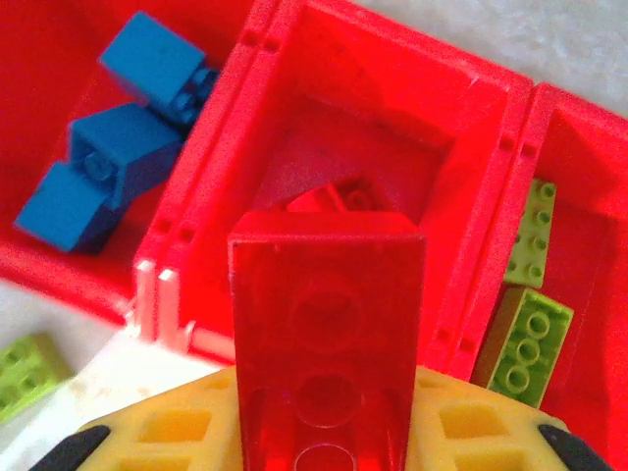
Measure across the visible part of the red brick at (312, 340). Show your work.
Actual span ~ 2.9 cm
Edges: (235, 340), (417, 340)
Span in the image = 417 - 235 = 182 px
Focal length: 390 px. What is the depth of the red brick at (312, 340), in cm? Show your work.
Depth = focal length * actual span / span in the image = 390 * 2.9 / 182 = 6.2 cm
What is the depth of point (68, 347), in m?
0.22
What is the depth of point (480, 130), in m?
0.19
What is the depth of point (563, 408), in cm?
22.9
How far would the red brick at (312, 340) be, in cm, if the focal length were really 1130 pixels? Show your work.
Depth = focal length * actual span / span in the image = 1130 * 2.9 / 182 = 18.0 cm
